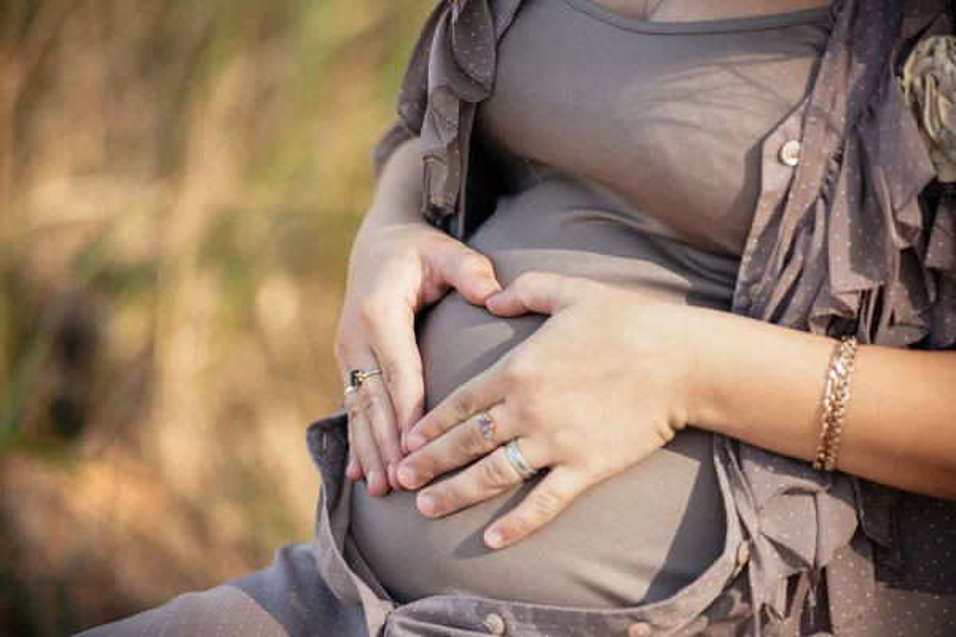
Does the gap between the lens and the gold chain bracelet exceed 390 mm?
Answer: Yes.
Does the gap between the lens and point (x=566, y=74) exceed 400 mm?
Answer: Yes.
Does the gap between the lens and point (x=854, y=349) exceed 1400 mm?
Answer: No.
Does the gap between the lens and point (x=660, y=115) exceed 1000 mm?
Answer: No.
